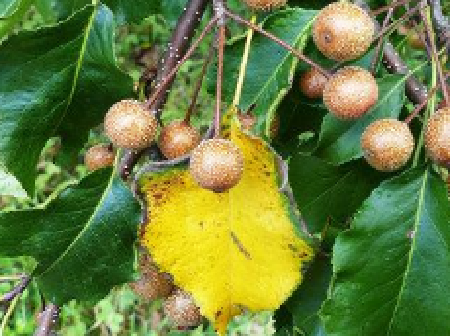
Question: Find the distance between the green leaf at (51, 86) and the camera.
Answer: Approximately 277 millimetres

Question: Can you tell how far the yellow leaf at (227, 235) is from the camera?
Answer: Approximately 275 millimetres

Question: How far apart are pixel (276, 252) and the green leaf at (51, 86) in real space, point to point?
Answer: Approximately 62 millimetres

Question: Distance of pixel (96, 51) from camera < 200 millimetres? Write 1 for yes and 0 for no.
Answer: 0

Question: distance from pixel (96, 51) to the yellow leaf at (227, 235)?
Answer: Approximately 50 millimetres

Question: Taking depth into account, what's the distance between pixel (325, 184) and pixel (267, 194)?
Answer: Approximately 29 millimetres

Question: Would pixel (276, 252) be more than 200 millimetres from the camera in this shot? Write 1 for yes and 0 for no.
Answer: 1

Question: For this image, determine the depth of pixel (325, 184).
Answer: Approximately 296 millimetres

